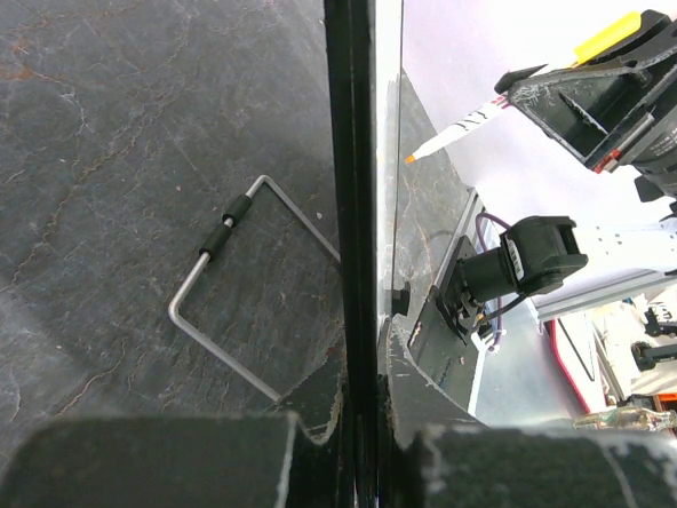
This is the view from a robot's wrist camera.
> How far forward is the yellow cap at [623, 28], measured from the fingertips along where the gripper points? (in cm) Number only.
21.8
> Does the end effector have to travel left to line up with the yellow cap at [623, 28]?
No.
